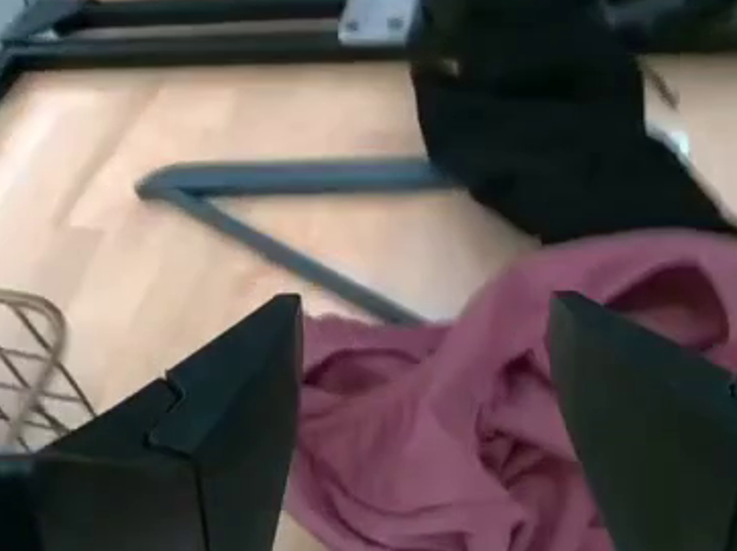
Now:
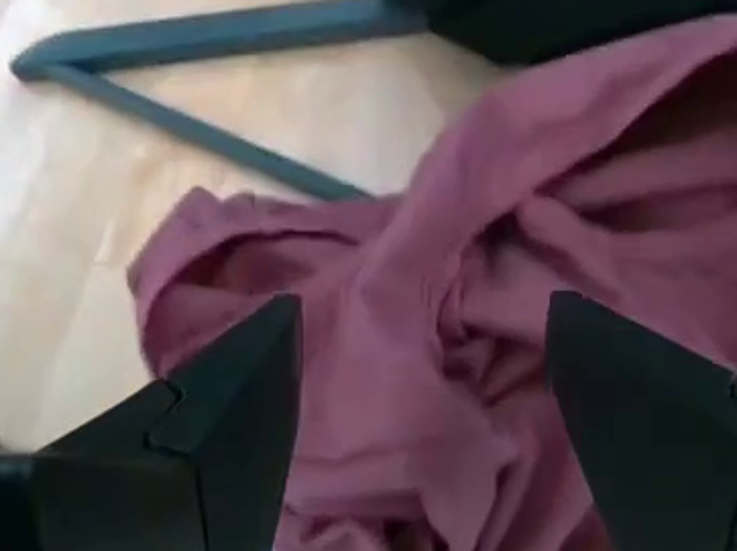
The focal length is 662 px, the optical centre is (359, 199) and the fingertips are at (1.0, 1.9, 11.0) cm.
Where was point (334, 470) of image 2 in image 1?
[405, 519]
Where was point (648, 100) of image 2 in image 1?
[614, 289]
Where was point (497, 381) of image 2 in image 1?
[512, 470]
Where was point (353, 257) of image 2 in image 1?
[416, 372]
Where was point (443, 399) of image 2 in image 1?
[479, 476]
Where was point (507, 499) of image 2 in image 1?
[517, 548]
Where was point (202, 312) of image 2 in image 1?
[310, 407]
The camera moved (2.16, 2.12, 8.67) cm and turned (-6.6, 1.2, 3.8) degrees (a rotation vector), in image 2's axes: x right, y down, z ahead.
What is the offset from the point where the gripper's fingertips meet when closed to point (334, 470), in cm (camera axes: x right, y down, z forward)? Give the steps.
In image 1: (405, 519)
Lens distortion: small
With the camera's turn undone = (405, 519) rotated by (6.6, -1.2, -3.8) degrees = (407, 426)
Shift in x = 407 − 334 = 73 px
Pixels from centre = 407 − 359 = 48 px
Depth = (focal length × move right − pixels from centre × move ahead) / shift = (662 × 2.16 − 48 × 8.67) / 73 = (1429.92 − 416.16) / 73 = 1013.76 / 73 = 13.9 cm
Right of the camera = (x − centre x) × depth / focal length = (334 − 359) × 13.9 / 662 = -0.5 cm
Down from the camera = (y − centre y) × depth / focal length = (470 − 199) × 13.9 / 662 = 5.7 cm
Offset = (right, down, depth) − fingertips = (-0.5, 5.7, 13.9) − (1.0, 1.9, 11.0) = (-1.5, 3.8, 2.9) cm
Would closing now pinch that exact spot? no
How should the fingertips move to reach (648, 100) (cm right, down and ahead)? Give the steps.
In image 1: (614, 289)
Lens distortion: small
With the camera's turn undone = (614, 289) rotated by (6.6, -1.2, -3.8) degrees = (599, 196)
Shift in y = 196 − 100 = 96 px
Pixels from centre = 196 − 199 = -3 px
Depth = (focal length × move down − pixels from centre × move ahead) / shift = (662 × 2.12 − (-3) × 8.67) / 96 = (1403.44 − (-26.01)) / 96 = 1429.45 / 96 = 14.9 cm
Right of the camera = (x − centre x) × depth / focal length = (648 − 359) × 14.9 / 662 = 6.5 cm
Down from the camera = (y − centre y) × depth / focal length = (100 − 199) × 14.9 / 662 = -2.2 cm
Offset = (right, down, depth) − fingertips = (6.5, -2.2, 14.9) − (1.0, 1.9, 11.0) = (5.5, -4.1, 3.9) cm
Would closing now pinch that exact spot? no
